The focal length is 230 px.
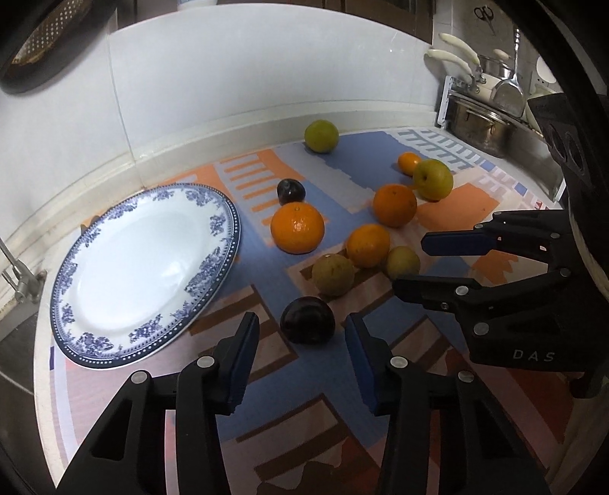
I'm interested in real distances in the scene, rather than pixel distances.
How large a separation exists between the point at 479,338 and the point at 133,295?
220mm

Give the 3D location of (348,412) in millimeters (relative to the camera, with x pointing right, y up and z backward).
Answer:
(25, -82, -104)

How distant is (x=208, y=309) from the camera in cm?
14.8

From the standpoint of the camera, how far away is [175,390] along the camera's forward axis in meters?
0.064

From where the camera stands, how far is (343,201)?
231 mm

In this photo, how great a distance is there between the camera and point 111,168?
0.747 feet

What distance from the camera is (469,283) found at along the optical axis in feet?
0.311

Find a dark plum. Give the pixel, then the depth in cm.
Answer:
(307,320), 12.0 cm

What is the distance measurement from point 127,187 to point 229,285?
0.802ft

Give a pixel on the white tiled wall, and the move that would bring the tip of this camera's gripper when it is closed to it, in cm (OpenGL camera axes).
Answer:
(228, 76), offset (-10.2, 28.9, -11.2)

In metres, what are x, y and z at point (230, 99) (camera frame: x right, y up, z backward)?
(-0.103, 0.230, -0.269)

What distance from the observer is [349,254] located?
0.162 metres

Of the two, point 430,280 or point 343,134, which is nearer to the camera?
point 430,280

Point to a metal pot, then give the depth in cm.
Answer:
(480, 126), 38.1 cm

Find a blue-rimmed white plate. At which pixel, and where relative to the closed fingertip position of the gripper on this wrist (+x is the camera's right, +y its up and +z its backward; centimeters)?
(145, 267), offset (-13.5, 2.8, -4.0)

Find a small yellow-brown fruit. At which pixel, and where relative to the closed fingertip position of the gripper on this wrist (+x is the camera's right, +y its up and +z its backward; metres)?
(404, 263), offset (0.069, 0.032, -0.017)

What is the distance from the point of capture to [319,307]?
0.405 feet

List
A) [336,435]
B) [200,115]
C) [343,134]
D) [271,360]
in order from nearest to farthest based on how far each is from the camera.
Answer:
[336,435] → [271,360] → [200,115] → [343,134]

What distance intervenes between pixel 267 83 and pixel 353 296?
12.88 inches

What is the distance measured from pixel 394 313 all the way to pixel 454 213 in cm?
16.1

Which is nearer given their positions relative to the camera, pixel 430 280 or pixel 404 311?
pixel 430 280

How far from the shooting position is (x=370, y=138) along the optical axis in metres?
0.364
